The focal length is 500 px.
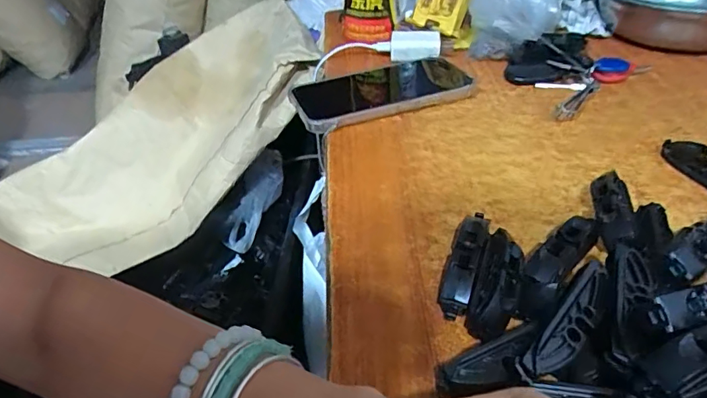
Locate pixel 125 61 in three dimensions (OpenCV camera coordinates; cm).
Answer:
(-62.4, -37.7, 137.2)

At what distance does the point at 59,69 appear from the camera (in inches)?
80.74

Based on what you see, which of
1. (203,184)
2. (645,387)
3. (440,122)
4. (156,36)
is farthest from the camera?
(156,36)

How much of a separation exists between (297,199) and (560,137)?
1.770 ft

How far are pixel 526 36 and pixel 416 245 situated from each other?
0.965 feet

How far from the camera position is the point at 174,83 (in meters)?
0.828

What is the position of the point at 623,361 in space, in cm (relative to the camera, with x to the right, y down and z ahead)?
(11.4, 6.8, 20.8)

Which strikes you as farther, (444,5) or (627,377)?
(444,5)

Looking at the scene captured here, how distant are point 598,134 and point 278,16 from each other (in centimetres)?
55.9

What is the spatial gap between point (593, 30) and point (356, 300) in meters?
0.466

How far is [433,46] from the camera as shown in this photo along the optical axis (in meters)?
0.524

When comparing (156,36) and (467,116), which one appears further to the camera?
(156,36)

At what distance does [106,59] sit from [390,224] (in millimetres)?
1315

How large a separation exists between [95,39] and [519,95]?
2.425m

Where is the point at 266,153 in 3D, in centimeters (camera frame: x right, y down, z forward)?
(-15.5, -8.0, 88.8)

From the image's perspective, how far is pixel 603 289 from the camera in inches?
9.52

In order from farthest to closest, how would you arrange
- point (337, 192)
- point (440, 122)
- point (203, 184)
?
point (203, 184), point (440, 122), point (337, 192)

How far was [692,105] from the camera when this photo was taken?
17.56 inches

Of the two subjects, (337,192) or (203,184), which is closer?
(337,192)

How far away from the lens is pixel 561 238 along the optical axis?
0.297 metres

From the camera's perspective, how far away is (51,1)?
2.204 meters

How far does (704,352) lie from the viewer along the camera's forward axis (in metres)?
0.195

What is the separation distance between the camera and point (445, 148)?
41.4 cm
